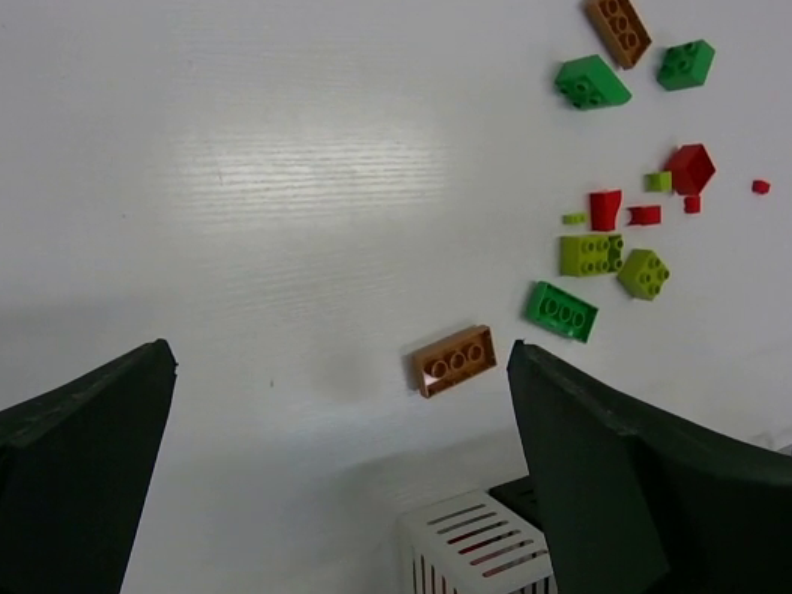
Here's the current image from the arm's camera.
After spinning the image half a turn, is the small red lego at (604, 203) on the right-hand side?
No.
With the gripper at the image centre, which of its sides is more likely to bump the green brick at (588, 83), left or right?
Right.
